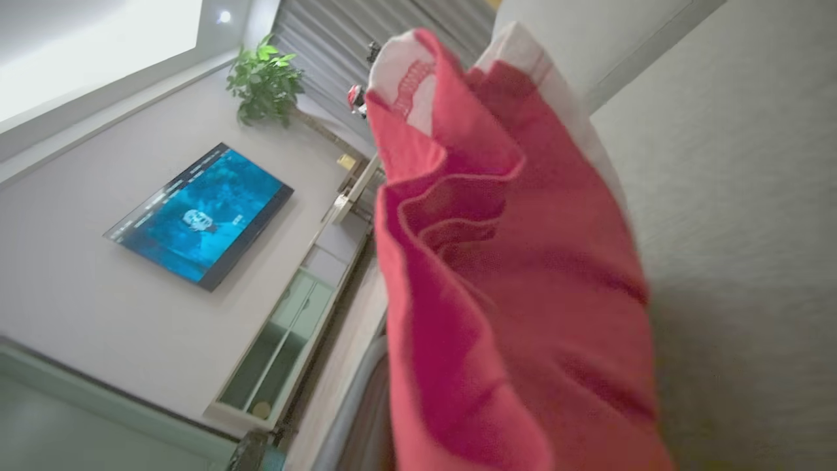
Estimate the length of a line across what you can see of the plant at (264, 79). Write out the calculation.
Actual size: about 65.4 cm
Endpoints: (227, 78), (299, 81)
Size in pixels = sqrt((299 - 227)^2 + (81 - 78)^2) = 72 px
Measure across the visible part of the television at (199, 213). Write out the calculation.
Actual size: about 73.2 cm
Endpoints: (165, 185), (244, 250)
Size in pixels = sqrt((244 - 165)^2 + (250 - 185)^2) = 102 px
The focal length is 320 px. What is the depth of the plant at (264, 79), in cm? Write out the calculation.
Depth = focal length * actual size / size in pixels = 320 * 65.4 / 72 = 290.7 cm
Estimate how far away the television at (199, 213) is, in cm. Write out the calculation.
Depth = focal length * actual size / size in pixels = 320 * 73.2 / 102 = 229.6 cm
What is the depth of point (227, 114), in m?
2.957
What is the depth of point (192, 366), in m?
1.954
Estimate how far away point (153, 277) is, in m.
2.049
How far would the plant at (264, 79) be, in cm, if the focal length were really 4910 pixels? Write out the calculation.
Depth = focal length * actual size / size in pixels = 4910 * 65.4 / 72 = 4459.9 cm
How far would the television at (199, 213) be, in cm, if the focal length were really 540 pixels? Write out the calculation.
Depth = focal length * actual size / size in pixels = 540 * 73.2 / 102 = 387.5 cm
